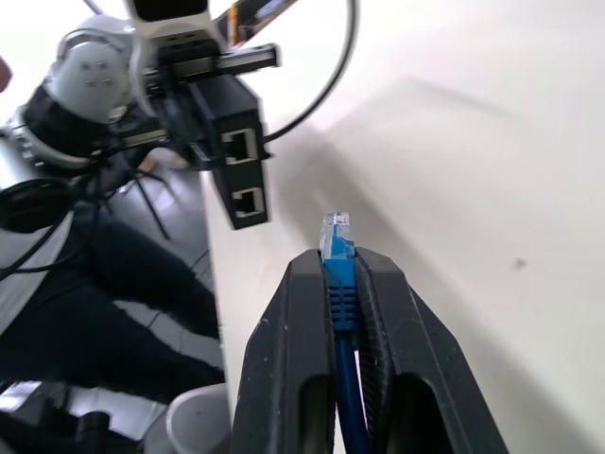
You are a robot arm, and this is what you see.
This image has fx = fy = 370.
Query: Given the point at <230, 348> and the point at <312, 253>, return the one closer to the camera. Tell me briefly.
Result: The point at <312, 253> sits closer.
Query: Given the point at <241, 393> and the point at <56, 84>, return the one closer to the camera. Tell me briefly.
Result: The point at <241, 393> sits closer.
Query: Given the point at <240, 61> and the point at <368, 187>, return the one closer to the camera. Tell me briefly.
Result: The point at <240, 61> sits closer.
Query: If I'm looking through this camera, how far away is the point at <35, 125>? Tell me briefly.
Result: I'd say 24.8 centimetres.
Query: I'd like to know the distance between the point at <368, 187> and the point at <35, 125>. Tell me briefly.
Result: Just about 23.0 centimetres.
